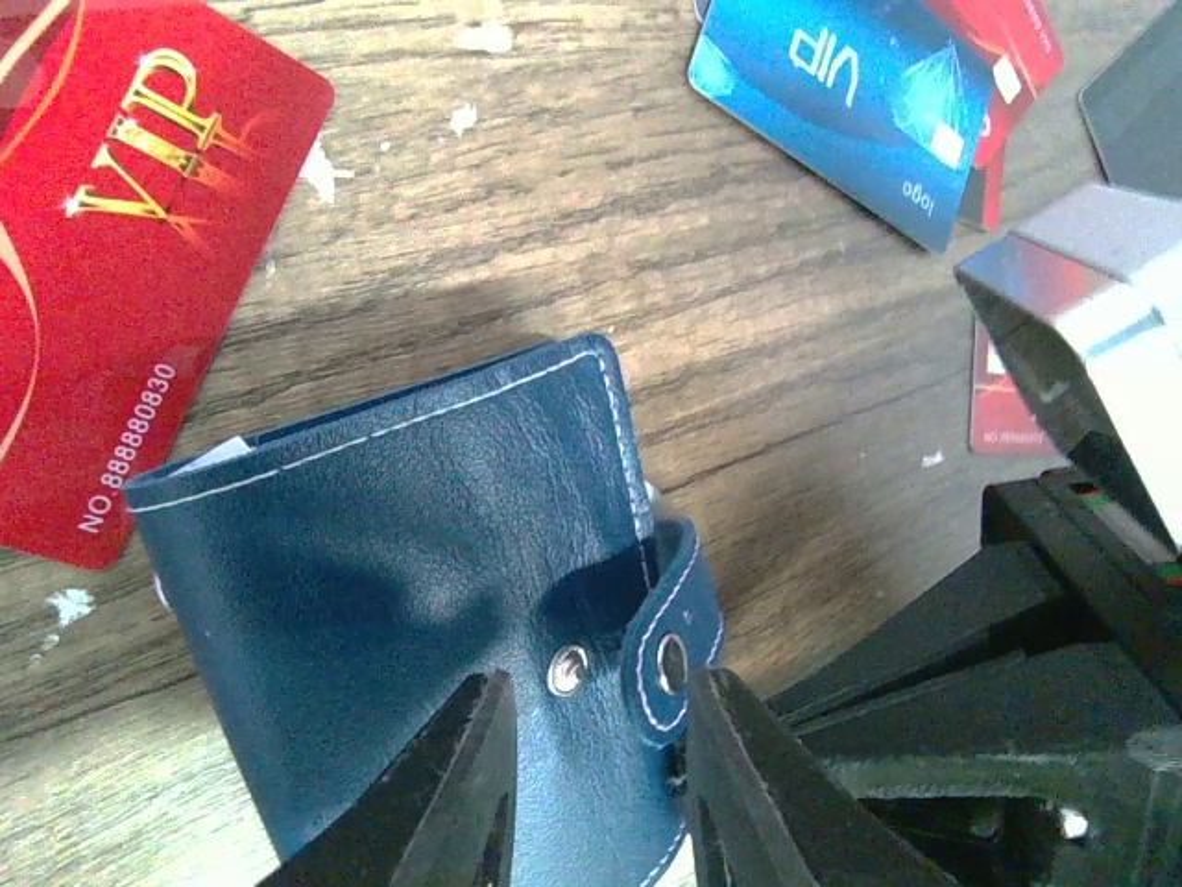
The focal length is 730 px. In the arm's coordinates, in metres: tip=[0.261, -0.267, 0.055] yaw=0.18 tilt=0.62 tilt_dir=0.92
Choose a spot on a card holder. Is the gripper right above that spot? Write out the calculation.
Card holder: pixel (392, 546)
Going straight down, the gripper lands at: (531, 661)
Offset right in the picture: about -0.022 m
Offset up in the picture: about 0.021 m
Picture right, in the arm's axes = (cos(yaw), sin(yaw)) = (cos(0.18), sin(0.18)) = (0.984, 0.179)
Picture up, in the arm's axes = (-sin(yaw), cos(yaw)) = (-0.179, 0.984)
Move = offset right * picture right + offset up * picture up = -0.022 * (0.984, 0.179) + 0.021 * (-0.179, 0.984) = (-0.025, 0.017) m
Target = tip + move = (0.261, -0.267) + (-0.025, 0.017) = (0.236, -0.250) m
Distance to move = sqrt((-0.025)^2 + 0.017^2) = 0.030 m
Lined up (within 0.02 m)? 0.030 >= 0.02, so no
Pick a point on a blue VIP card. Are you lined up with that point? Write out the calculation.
Blue VIP card: pixel (863, 87)
Going straight down, the gripper lands at: (531, 661)
Offset right in the picture: about 0.095 m
Offset up in the picture: about 0.119 m
Picture right, in the arm's axes = (cos(yaw), sin(yaw)) = (cos(0.18), sin(0.18)) = (0.984, 0.179)
Picture up, in the arm's axes = (-sin(yaw), cos(yaw)) = (-0.179, 0.984)
Move = offset right * picture right + offset up * picture up = 0.095 * (0.984, 0.179) + 0.119 * (-0.179, 0.984) = (0.072, 0.134) m
Target = tip + move = (0.261, -0.267) + (0.072, 0.134) = (0.333, -0.133) m
Distance to move = sqrt(0.072^2 + 0.134^2) = 0.152 m
Lined up (within 0.02 m)? 0.152 >= 0.02, so no
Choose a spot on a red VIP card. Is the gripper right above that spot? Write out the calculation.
Red VIP card: pixel (157, 130)
Going straight down, the gripper lands at: (531, 661)
Offset right in the picture: about -0.051 m
Offset up in the picture: about 0.083 m
Picture right, in the arm's axes = (cos(yaw), sin(yaw)) = (cos(0.18), sin(0.18)) = (0.984, 0.179)
Picture up, in the arm's axes = (-sin(yaw), cos(yaw)) = (-0.179, 0.984)
Move = offset right * picture right + offset up * picture up = -0.051 * (0.984, 0.179) + 0.083 * (-0.179, 0.984) = (-0.065, 0.073) m
Target = tip + move = (0.261, -0.267) + (-0.065, 0.073) = (0.196, -0.194) m
Distance to move = sqrt((-0.065)^2 + 0.073^2) = 0.098 m
Lined up (within 0.02 m)? 0.098 >= 0.02, so no
